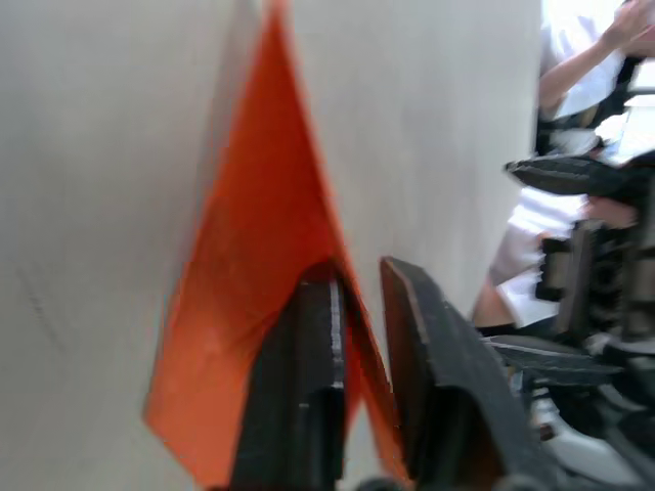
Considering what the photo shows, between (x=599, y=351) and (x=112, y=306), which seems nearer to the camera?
(x=112, y=306)

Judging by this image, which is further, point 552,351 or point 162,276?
point 552,351

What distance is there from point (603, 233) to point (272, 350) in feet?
0.648

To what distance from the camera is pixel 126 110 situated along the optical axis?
86mm

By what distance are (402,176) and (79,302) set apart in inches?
6.62

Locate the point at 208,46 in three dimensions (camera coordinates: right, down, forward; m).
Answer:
(-0.030, -0.050, 0.101)

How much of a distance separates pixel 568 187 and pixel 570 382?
0.094 meters

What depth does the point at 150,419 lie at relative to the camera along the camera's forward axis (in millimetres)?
98

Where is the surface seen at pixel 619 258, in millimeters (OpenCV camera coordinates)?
(137, 7, 187)

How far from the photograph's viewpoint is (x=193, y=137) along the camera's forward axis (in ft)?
0.324

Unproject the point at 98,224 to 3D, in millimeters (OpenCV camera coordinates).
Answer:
(-48, -4, 84)

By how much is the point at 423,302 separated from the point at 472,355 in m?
0.013

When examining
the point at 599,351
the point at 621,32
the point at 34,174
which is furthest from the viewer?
the point at 621,32

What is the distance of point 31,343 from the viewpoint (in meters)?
0.077

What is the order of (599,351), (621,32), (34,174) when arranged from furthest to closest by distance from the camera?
(621,32)
(599,351)
(34,174)

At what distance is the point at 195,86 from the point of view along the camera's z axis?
0.099 metres

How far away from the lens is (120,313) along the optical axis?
89 mm

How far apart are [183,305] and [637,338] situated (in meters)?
0.191

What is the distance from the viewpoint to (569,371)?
0.627 feet

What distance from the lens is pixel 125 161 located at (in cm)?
8.7

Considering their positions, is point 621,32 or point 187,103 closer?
point 187,103

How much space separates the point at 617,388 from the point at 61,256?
229 millimetres

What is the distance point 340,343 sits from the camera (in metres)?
0.065
